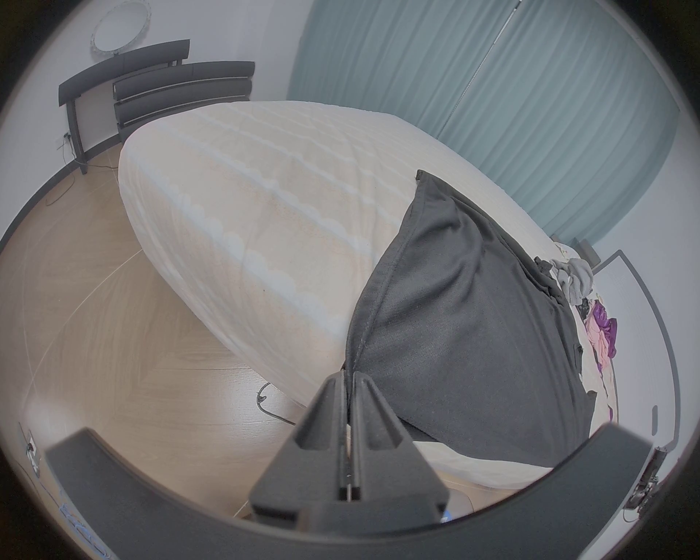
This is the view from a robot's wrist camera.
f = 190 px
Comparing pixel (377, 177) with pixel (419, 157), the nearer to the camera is pixel (377, 177).
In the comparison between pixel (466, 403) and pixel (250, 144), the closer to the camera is pixel (466, 403).
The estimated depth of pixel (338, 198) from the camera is 20 centimetres.
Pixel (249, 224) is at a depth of 15 centimetres.
